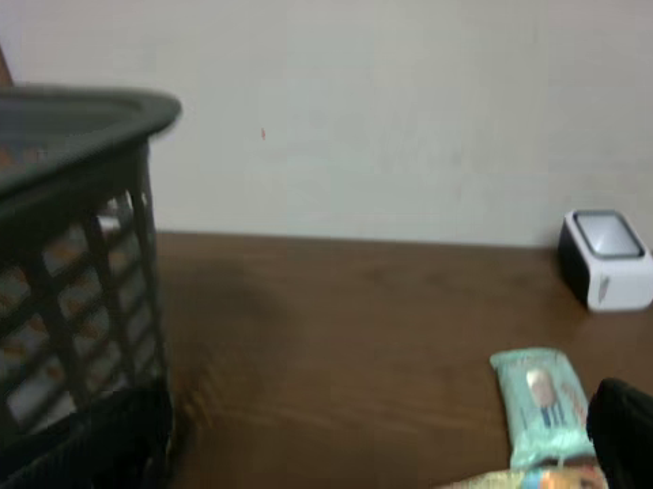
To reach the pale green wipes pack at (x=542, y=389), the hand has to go right.
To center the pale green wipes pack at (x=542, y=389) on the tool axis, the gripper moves 14.5cm right and 21.1cm down.
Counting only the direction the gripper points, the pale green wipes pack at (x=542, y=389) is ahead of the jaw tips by 22.1cm.
